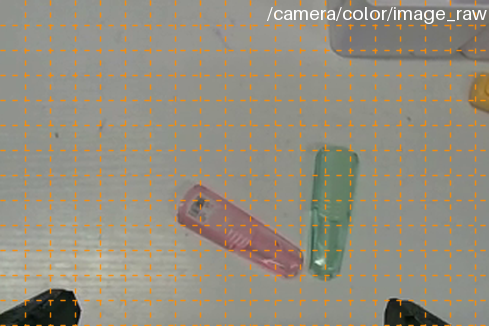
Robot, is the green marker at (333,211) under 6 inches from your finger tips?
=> No.
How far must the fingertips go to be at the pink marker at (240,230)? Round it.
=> 8 inches.
